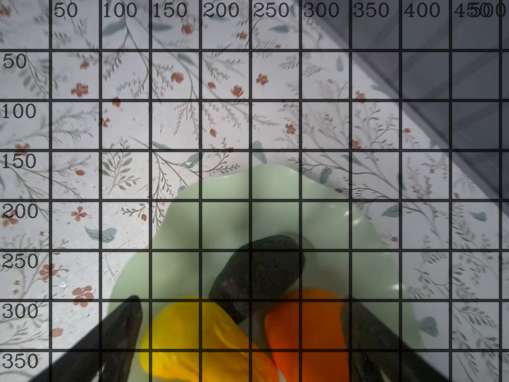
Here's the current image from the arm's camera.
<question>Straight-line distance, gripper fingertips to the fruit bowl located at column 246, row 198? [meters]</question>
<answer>0.098</answer>
